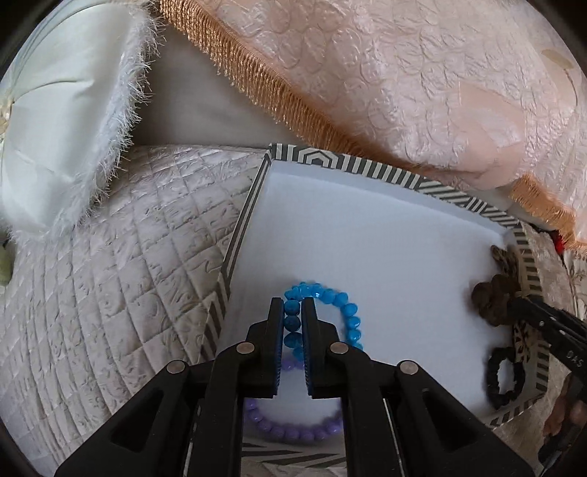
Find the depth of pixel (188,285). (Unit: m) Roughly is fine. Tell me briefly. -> The distance from the camera to pixel (188,285) is 0.16 m.
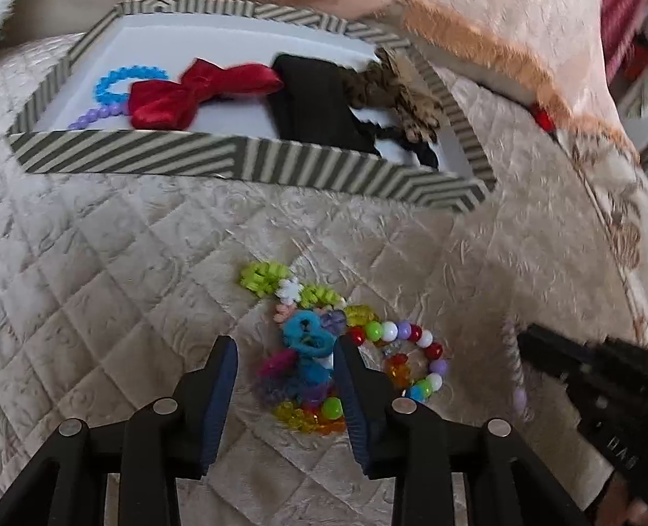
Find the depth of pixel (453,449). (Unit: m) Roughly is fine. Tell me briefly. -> The distance from the camera to pixel (453,449) is 0.07 m.
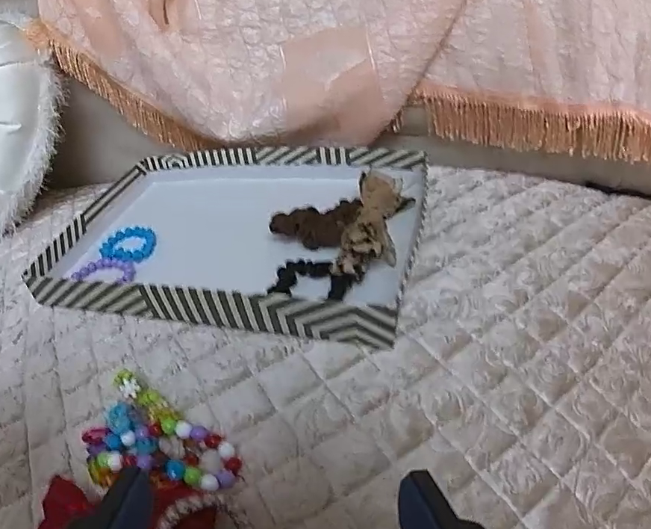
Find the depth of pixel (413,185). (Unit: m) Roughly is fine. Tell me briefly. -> The distance from the camera to pixel (413,185) is 0.44 m.
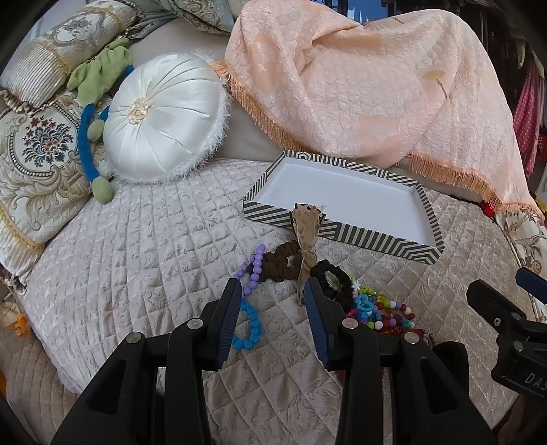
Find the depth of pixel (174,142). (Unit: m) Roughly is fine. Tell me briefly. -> The distance from the camera to pixel (174,142) is 0.39 m.
